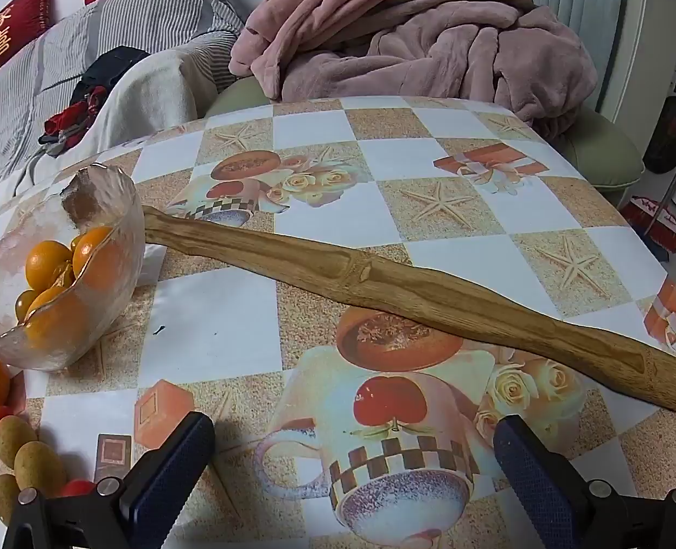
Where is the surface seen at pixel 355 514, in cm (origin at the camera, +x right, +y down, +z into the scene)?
(0.5, 7.6, 8.7)

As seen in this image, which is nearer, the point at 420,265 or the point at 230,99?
the point at 420,265

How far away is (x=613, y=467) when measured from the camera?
84 millimetres

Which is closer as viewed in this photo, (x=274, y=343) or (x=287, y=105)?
(x=274, y=343)

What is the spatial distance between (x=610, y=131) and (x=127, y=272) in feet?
2.921

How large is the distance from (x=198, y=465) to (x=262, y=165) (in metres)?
0.207

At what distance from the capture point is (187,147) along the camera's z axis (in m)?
0.269

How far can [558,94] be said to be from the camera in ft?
1.316

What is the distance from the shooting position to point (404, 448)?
0.102 metres

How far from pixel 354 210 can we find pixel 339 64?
1.274 feet

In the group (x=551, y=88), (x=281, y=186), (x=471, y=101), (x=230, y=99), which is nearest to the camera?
(x=281, y=186)

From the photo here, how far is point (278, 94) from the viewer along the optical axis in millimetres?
500

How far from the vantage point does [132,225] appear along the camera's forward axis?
0.133 meters

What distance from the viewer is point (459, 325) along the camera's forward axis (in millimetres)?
127

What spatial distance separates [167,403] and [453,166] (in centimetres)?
23.4

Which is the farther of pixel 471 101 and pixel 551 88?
pixel 551 88

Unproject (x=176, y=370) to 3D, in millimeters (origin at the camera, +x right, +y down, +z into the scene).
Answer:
(-69, 39, 126)

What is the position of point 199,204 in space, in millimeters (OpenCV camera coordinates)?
(-93, -49, 211)

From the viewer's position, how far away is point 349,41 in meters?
0.511

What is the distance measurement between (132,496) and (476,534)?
0.341ft

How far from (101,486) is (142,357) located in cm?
8.1

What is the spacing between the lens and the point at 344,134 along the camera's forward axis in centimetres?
26.6

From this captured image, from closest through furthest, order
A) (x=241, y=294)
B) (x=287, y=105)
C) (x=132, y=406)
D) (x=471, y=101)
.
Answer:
1. (x=132, y=406)
2. (x=241, y=294)
3. (x=287, y=105)
4. (x=471, y=101)
